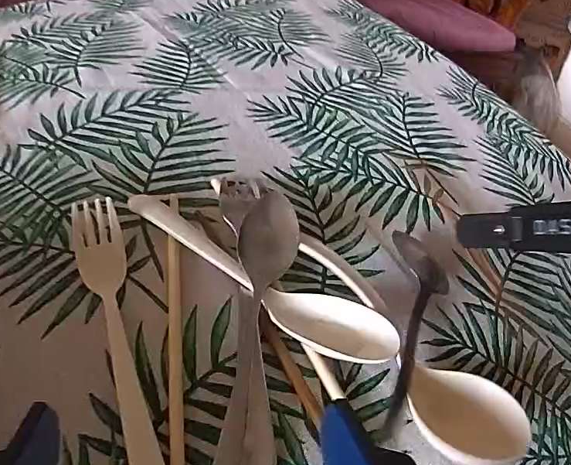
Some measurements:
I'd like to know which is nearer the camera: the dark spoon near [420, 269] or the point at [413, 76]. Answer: Pretty sure it's the dark spoon near [420, 269].
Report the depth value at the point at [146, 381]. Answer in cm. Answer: 18.5 centimeters from the camera.
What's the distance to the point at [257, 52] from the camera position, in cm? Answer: I'd estimate 42.8 centimeters.
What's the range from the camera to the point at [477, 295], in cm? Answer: 25.8 centimeters or so.
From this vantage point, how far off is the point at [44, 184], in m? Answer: The point at [44, 184] sits about 0.256 meters away.
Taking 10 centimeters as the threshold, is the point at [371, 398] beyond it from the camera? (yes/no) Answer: yes
